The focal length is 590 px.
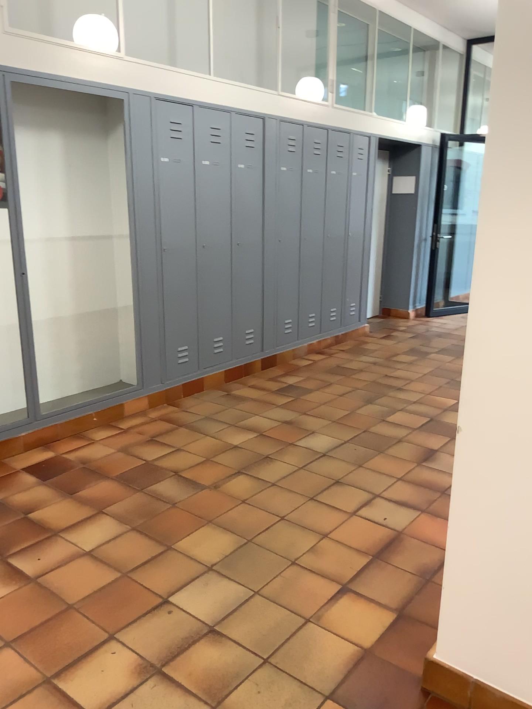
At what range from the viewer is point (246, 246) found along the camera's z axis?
500cm

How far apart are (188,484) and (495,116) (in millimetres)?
2388

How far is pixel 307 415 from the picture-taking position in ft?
13.8

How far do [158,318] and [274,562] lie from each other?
7.39ft

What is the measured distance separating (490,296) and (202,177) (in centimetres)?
336

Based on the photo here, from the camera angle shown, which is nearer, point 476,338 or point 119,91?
point 476,338

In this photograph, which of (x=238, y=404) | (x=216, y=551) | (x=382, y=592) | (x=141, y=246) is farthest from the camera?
(x=238, y=404)

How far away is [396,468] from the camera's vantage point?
3.41 meters

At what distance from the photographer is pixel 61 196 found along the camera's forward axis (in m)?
3.97

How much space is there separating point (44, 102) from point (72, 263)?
3.43 feet

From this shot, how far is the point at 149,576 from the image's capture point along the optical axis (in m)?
2.40

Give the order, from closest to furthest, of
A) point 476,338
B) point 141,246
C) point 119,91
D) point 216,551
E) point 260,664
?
point 476,338, point 260,664, point 216,551, point 119,91, point 141,246

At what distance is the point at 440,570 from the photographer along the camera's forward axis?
6.08 ft

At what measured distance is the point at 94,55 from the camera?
3.67m

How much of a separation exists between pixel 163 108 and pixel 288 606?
3.29 m

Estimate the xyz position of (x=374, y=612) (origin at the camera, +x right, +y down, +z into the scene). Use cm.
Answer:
(41, 100, 221)

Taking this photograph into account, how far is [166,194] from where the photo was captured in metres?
4.19

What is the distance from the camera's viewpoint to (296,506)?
297 centimetres

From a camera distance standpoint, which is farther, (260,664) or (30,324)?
(30,324)

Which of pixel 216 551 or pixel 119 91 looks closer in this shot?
pixel 216 551

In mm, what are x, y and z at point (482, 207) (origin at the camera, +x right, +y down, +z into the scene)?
(558, -357, 1513)

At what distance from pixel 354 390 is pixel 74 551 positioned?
2.74m

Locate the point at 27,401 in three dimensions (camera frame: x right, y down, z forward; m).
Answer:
(-1.55, 0.36, 3.84)
